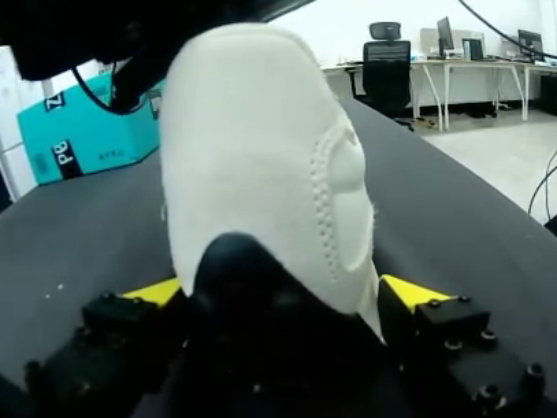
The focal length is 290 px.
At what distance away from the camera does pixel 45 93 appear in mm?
2484

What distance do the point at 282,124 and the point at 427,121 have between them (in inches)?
137.40

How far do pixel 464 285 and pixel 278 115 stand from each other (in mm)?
126

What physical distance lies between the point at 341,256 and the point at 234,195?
0.115 feet

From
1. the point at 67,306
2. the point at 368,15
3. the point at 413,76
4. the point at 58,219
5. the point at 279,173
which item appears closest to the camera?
the point at 279,173

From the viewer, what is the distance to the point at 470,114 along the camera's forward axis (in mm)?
3033

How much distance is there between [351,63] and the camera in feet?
8.542

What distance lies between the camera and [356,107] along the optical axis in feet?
1.766

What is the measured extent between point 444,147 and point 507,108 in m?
2.146

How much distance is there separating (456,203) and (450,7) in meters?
4.015

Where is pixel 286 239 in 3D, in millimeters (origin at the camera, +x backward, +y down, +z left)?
(-78, 8, -2)

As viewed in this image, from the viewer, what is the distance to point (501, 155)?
75.17 inches

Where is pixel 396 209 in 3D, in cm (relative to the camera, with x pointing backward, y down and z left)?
(-19.9, 0.1, -8.6)

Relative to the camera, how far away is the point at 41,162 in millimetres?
416

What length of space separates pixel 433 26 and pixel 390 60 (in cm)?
146.4

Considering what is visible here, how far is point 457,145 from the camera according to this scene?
87.77 inches

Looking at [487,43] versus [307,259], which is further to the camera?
[487,43]

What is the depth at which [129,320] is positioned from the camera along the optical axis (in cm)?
6.4

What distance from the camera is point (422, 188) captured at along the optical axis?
21.7 cm

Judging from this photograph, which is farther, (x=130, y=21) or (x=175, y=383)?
(x=175, y=383)

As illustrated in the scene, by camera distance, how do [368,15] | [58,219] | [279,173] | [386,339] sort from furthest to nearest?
[368,15], [58,219], [386,339], [279,173]

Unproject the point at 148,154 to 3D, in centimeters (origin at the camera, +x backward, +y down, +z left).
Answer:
(-45.5, -9.0, 22.4)

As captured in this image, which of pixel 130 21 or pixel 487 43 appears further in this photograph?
pixel 487 43
